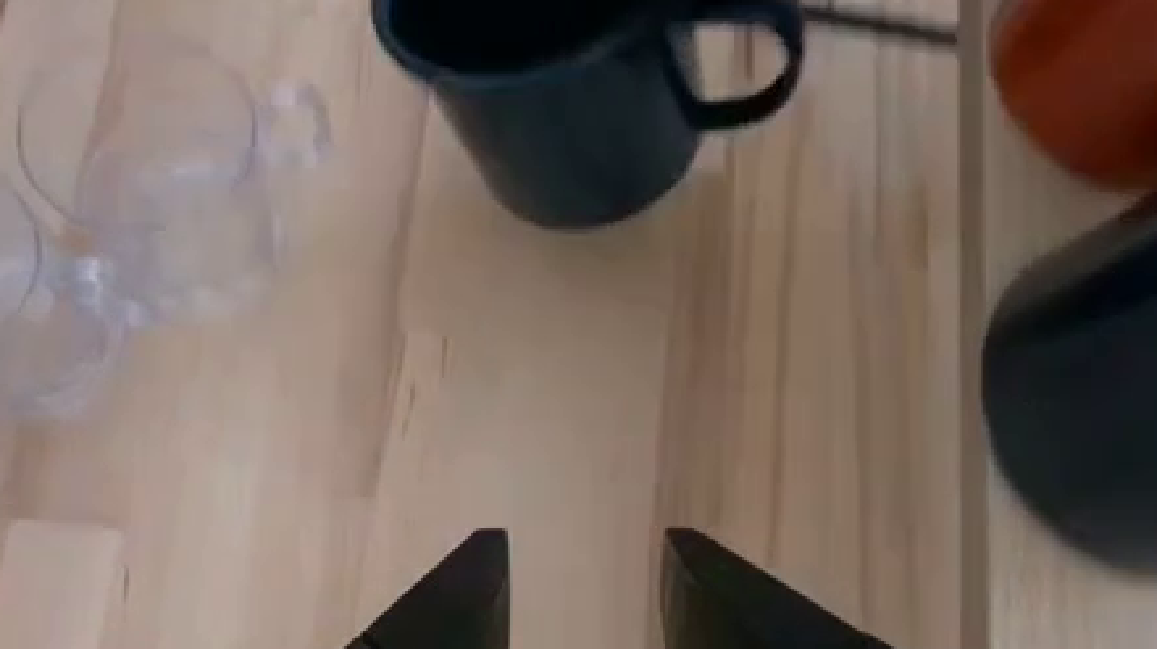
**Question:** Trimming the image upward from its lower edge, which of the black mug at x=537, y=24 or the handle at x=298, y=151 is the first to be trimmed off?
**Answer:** The handle.

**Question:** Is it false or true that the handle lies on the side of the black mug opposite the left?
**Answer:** False.

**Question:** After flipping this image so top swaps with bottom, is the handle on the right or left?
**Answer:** Left.

